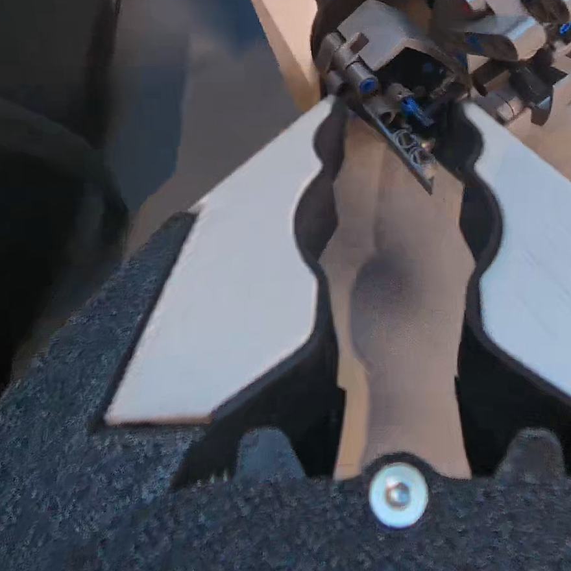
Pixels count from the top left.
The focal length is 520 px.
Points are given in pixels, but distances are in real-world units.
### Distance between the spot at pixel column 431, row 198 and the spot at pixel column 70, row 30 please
0.146 m

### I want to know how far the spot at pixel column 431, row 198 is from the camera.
0.184 m

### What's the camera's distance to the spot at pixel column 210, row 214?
0.098 m

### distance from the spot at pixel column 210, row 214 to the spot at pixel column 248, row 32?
0.157 m

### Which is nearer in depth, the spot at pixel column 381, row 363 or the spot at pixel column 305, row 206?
the spot at pixel column 305, row 206

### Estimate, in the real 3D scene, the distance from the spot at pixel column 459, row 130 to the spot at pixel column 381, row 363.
0.094 m

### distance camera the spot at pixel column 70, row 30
0.197 m

